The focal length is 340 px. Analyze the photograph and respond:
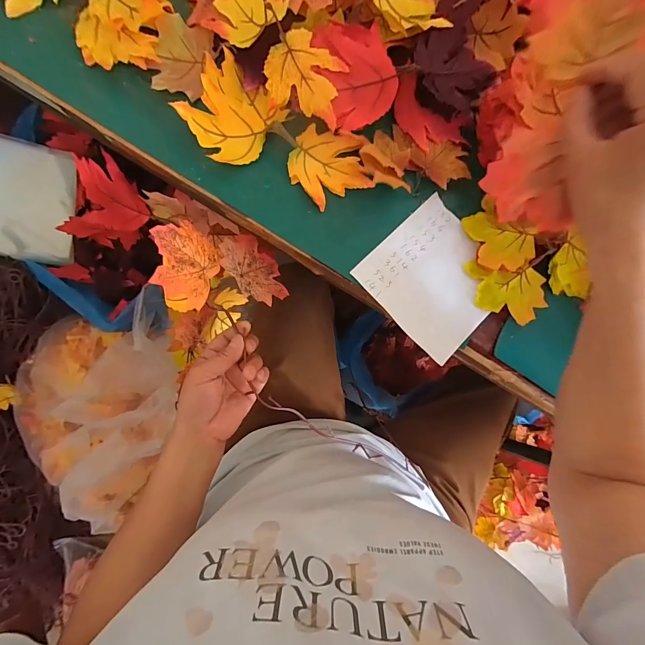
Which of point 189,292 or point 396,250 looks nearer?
point 189,292

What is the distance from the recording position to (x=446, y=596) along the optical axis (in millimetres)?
217

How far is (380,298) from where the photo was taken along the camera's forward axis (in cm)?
36.5

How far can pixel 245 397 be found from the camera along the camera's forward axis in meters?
0.383

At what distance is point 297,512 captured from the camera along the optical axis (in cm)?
27.8

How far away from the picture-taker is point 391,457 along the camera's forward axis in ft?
1.526

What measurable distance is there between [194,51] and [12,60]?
6.90 inches

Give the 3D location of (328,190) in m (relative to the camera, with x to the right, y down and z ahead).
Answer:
(0.007, -0.143, 0.368)

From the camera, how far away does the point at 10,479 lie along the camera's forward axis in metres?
0.836

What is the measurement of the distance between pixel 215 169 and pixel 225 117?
5.6 centimetres

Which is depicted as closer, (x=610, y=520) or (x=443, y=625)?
(x=443, y=625)

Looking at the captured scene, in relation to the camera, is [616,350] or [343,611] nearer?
[343,611]

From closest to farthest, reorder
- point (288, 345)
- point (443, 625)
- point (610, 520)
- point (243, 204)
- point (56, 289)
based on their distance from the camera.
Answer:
1. point (443, 625)
2. point (610, 520)
3. point (243, 204)
4. point (288, 345)
5. point (56, 289)

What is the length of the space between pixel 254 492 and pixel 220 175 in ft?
1.079

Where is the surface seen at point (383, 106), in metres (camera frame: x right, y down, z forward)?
(0.066, -0.233, 0.366)

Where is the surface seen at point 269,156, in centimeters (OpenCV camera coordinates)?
(-5.7, -17.9, 36.5)

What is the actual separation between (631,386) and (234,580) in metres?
0.323

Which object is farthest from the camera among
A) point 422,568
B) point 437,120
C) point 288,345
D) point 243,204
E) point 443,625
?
point 288,345

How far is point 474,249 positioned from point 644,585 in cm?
30.1

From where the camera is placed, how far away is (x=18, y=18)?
34.6cm

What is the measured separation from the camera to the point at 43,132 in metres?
0.780

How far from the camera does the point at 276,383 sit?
0.524 m

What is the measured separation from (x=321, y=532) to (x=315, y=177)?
1.095 feet
